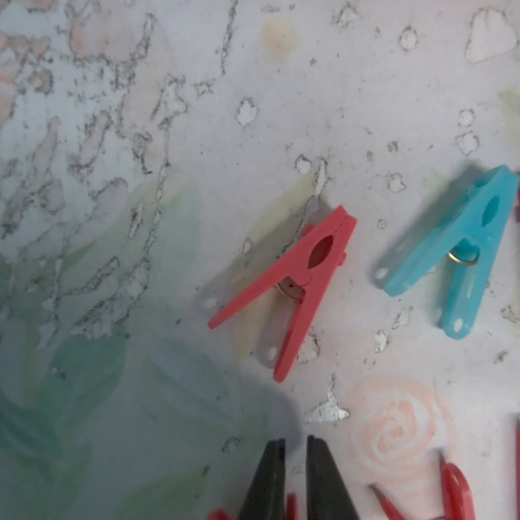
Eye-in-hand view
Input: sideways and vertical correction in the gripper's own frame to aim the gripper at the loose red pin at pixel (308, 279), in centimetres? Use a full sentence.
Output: To center the loose red pin at pixel (308, 279) on the tool axis, the gripper moves 0.4 centimetres right and 4.6 centimetres up.
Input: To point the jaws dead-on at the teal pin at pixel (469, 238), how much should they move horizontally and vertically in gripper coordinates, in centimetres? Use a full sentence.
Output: Aligning the claw with the teal pin at pixel (469, 238) in the gripper's frame takes 5.8 centimetres right and 5.5 centimetres up.
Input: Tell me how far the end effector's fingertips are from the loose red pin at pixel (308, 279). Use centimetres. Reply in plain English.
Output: Straight-line range from the fingertips to the loose red pin at pixel (308, 279): 5.0 centimetres.
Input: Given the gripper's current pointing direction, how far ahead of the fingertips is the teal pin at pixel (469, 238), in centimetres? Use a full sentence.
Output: Only counting the approach direction, the teal pin at pixel (469, 238) is forward of the fingertip plane by 2.9 centimetres.
